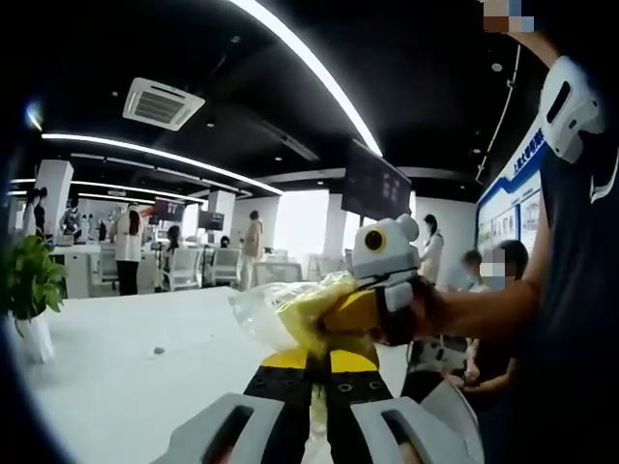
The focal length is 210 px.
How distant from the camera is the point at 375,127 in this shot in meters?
2.332

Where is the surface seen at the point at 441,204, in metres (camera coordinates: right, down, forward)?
(2.451, -0.915, 3.522)

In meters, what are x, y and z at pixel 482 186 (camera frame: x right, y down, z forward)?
(2.790, -1.097, 2.561)

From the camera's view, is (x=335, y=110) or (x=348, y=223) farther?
(x=348, y=223)

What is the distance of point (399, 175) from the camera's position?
3.500 feet

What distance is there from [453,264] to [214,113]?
15.475 feet

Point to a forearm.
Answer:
(484, 314)

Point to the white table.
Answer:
[116, 387]

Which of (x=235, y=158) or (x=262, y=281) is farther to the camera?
(x=235, y=158)

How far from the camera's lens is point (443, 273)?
11.125ft

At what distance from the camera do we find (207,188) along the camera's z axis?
563.4 centimetres

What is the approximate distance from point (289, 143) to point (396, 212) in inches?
108.08

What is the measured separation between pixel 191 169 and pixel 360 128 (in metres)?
4.335

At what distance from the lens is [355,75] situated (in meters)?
1.448

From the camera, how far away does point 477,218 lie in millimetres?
3074

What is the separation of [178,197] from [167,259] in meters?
4.854

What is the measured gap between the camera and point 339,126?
2.582 meters

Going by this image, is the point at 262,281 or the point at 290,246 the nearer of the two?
the point at 262,281

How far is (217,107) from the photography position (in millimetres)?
1980
